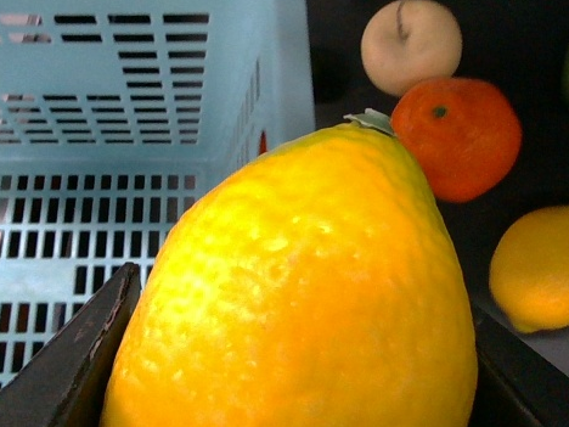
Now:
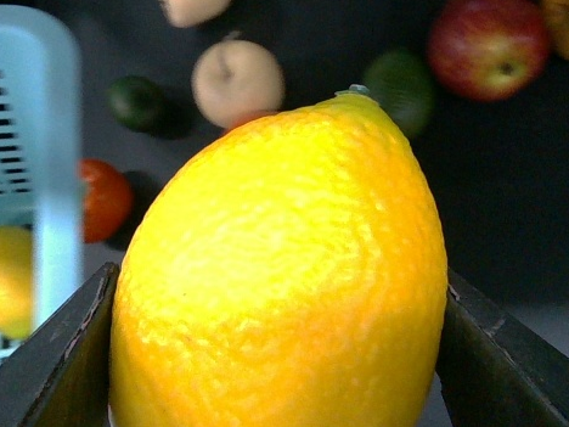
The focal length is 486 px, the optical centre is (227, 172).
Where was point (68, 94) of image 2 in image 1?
[300, 40]
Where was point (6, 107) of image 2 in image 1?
[203, 56]
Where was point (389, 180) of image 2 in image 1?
moved
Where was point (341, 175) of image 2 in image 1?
moved
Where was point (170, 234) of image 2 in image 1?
moved
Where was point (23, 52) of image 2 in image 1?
out of view
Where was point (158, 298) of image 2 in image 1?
moved
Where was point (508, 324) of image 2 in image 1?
on the gripper
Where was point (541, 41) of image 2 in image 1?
out of view
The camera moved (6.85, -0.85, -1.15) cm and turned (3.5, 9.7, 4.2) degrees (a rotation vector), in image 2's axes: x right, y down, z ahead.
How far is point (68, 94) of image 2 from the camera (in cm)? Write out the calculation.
Match in image 1: (300, 40)
Lens distortion: small
Corrected for the turn = (300, 40) rotated by (-3.5, -9.7, -4.2) degrees = (208, 71)
Parallax in x = 208 - 68 = 140 px
Pixels from centre = 208 - 227 = -19 px
Depth = (focal length * move right - pixels from centre * move ahead) / parallax = (486 * 6.85 - (-19) * (-1.15)) / 140 = (3329.1 - 21.85) / 140 = 3307.25 / 140 = 23.6 cm
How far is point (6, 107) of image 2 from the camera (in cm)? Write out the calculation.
Match in image 1: (203, 56)
Lens distortion: small
Corrected for the turn = (203, 56) rotated by (-3.5, -9.7, -4.2) degrees = (112, 90)
Parallax in x = 112 - 6 = 106 px
Pixels from centre = 112 - 227 = -115 px
Depth = (focal length * move right - pixels from centre * move ahead) / parallax = (486 * 6.85 - (-115) * (-1.15)) / 106 = (3329.1 - 132.25) / 106 = 3196.85 / 106 = 30.2 cm
